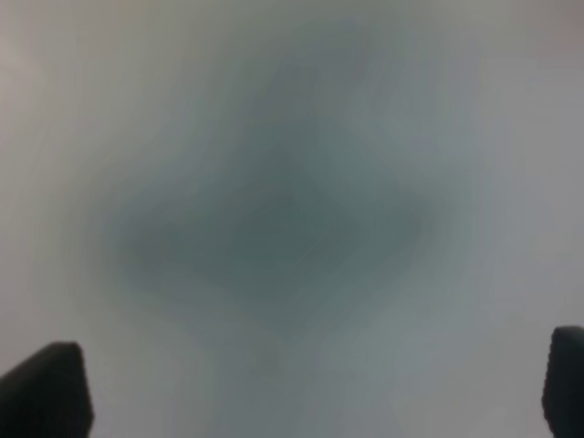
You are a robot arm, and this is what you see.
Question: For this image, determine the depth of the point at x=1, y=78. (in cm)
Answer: 21.1 centimetres, roughly.

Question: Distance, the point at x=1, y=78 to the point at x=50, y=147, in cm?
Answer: Estimated: 3.0 centimetres.

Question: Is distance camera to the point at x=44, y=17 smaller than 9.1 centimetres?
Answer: No.

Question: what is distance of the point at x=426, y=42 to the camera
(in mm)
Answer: About 257 millimetres from the camera.

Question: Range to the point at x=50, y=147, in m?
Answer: I'd say 0.222 metres.

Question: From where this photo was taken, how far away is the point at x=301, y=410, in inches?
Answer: The depth is 11.2 inches.

